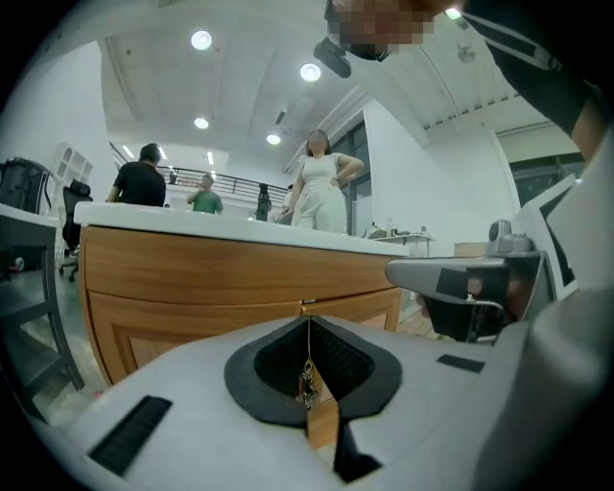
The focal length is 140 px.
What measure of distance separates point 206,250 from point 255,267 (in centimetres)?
5.8

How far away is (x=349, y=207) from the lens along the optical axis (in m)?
3.769

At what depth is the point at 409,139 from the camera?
2002 millimetres

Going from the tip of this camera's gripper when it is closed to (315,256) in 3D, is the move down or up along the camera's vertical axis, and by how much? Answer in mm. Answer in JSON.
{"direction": "up", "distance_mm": 35}

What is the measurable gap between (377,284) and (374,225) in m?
2.087

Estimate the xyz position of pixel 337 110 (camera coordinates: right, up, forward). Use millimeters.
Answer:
(870, 3923, 3337)

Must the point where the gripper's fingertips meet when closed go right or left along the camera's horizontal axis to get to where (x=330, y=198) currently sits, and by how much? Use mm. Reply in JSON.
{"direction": "right", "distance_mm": 146}

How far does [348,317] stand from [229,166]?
7096 millimetres

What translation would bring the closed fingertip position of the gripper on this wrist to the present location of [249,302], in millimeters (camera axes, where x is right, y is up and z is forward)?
(-77, -17, 49)

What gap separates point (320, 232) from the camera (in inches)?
8.26

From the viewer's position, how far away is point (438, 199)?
5.492 feet

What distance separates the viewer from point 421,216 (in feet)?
6.304

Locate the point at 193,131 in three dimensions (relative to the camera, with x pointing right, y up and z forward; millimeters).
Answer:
(-4649, 4546, 4061)

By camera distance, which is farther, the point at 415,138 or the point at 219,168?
the point at 219,168

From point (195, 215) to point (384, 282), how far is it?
1.129 feet

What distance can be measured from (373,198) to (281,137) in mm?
4735

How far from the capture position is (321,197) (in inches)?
37.50

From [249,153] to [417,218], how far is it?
677.1 cm

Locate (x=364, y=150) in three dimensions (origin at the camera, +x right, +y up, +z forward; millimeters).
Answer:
(1545, 2564, 3423)

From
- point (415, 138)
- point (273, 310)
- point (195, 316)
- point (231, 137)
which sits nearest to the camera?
point (195, 316)

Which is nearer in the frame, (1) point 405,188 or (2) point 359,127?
(1) point 405,188

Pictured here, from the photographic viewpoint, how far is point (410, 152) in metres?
2.022

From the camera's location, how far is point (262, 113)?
13.079ft

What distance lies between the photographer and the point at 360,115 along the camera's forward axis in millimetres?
3194

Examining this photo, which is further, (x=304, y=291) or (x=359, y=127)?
(x=359, y=127)

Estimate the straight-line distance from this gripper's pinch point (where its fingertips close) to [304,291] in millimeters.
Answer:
86

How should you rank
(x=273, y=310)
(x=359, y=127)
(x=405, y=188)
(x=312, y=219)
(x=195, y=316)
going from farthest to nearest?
(x=359, y=127) → (x=405, y=188) → (x=312, y=219) → (x=273, y=310) → (x=195, y=316)
